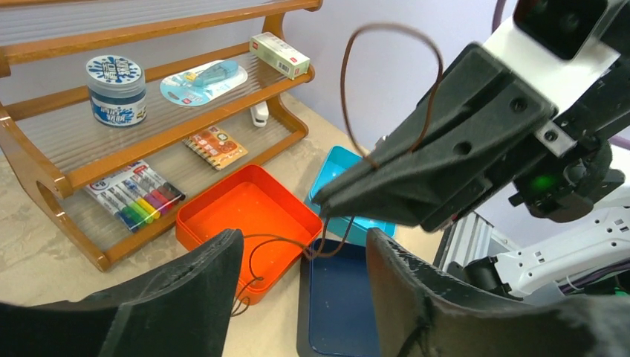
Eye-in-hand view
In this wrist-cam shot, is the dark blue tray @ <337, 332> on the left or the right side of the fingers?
right
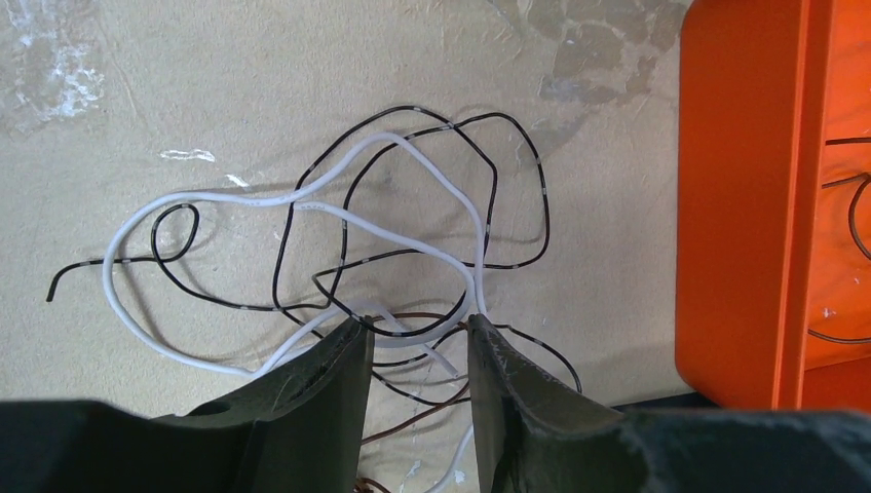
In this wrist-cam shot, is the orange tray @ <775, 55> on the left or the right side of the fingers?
right
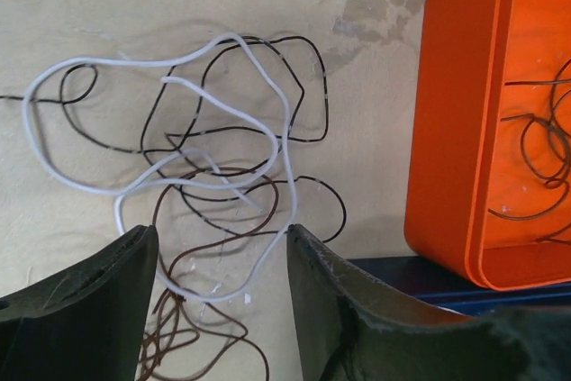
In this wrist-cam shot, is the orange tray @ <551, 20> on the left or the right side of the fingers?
right
